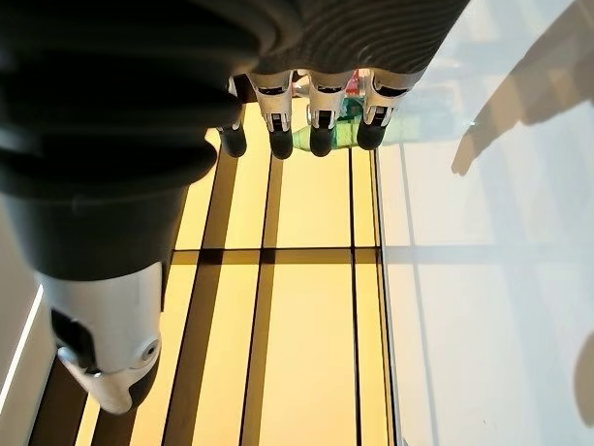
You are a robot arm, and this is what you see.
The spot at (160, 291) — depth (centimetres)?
It's roughly 7.9 cm from the lens.
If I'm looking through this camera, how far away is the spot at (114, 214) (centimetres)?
Approximately 6.0 cm.
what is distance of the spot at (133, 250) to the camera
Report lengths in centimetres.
About 6.7 cm from the camera.
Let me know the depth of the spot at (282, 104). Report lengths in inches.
Looks like 5.8 in.
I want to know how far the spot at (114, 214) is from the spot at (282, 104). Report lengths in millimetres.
107 mm or so.
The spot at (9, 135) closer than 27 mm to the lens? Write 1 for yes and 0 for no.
0
